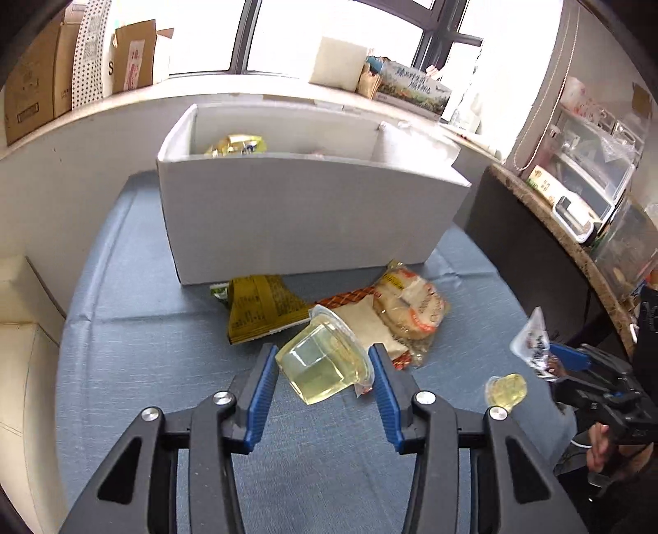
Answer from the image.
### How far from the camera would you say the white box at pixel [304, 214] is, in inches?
The white box at pixel [304, 214] sits about 7.6 inches away.

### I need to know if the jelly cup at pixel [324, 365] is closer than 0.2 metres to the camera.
Yes

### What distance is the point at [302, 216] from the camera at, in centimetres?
That's 19.3 centimetres.

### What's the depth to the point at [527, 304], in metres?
Maybe 0.855 metres.

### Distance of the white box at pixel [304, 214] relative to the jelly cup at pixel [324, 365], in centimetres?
Just about 12.7 centimetres.

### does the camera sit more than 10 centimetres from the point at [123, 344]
Yes

